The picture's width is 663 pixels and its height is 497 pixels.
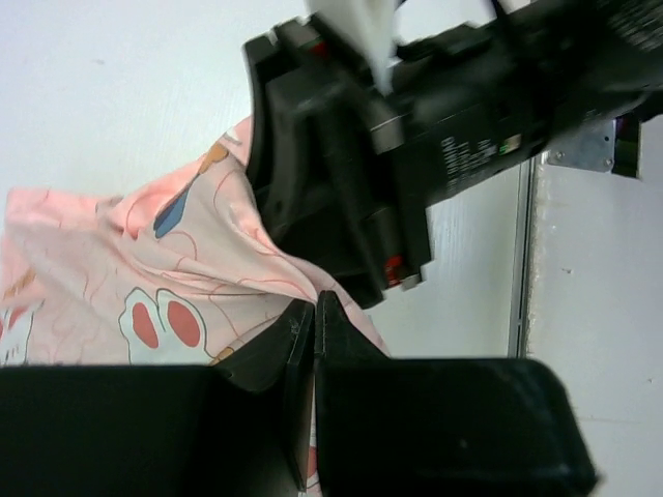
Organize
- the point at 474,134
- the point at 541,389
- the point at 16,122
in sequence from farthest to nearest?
the point at 16,122, the point at 474,134, the point at 541,389

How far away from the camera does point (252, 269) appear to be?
0.534 ft

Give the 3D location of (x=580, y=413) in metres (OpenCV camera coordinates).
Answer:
(0.274, 0.177, 0.445)

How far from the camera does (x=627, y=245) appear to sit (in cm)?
46.8

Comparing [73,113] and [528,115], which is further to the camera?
[73,113]

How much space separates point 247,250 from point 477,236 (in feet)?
1.15

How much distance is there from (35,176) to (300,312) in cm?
43.2

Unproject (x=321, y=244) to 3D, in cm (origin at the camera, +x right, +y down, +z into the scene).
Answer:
(-0.5, -0.4, 16.7)

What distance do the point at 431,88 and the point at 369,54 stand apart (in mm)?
34

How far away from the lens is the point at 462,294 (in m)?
0.45

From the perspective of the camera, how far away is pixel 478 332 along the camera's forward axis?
1.456 ft

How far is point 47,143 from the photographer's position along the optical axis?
0.42 m

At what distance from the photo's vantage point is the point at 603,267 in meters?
0.46

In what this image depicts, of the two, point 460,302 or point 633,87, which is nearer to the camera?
point 633,87

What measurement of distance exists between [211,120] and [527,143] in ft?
1.19

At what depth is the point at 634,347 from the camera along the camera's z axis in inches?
18.03

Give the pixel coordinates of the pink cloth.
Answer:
[156, 281]

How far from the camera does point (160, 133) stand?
429 millimetres
